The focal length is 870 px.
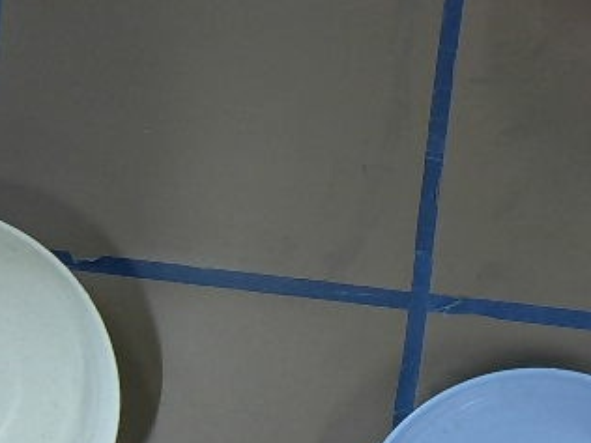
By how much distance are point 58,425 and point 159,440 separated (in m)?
0.056

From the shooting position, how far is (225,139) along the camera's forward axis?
0.479 metres

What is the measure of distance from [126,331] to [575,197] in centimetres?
25.6

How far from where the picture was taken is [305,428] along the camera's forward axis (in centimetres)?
47.8

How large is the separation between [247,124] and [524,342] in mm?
192

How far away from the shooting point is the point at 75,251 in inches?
19.20

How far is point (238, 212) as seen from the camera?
1.572 feet

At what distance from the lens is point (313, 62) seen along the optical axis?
0.474 metres

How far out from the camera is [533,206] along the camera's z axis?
0.464 metres

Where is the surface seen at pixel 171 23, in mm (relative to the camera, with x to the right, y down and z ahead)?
(-66, -106, 481)

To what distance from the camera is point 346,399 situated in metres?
0.476

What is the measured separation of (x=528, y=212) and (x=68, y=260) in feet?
0.830

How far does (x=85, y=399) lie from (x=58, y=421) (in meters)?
0.020

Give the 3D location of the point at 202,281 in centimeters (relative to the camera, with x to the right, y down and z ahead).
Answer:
(-5.1, 3.3, 48.1)

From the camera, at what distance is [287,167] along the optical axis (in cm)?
47.6

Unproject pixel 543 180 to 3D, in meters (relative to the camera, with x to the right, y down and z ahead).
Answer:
(0.133, -0.022, 0.463)

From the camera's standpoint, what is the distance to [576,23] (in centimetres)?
46.0

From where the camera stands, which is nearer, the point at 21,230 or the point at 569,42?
the point at 569,42

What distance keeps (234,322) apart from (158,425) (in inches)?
2.86
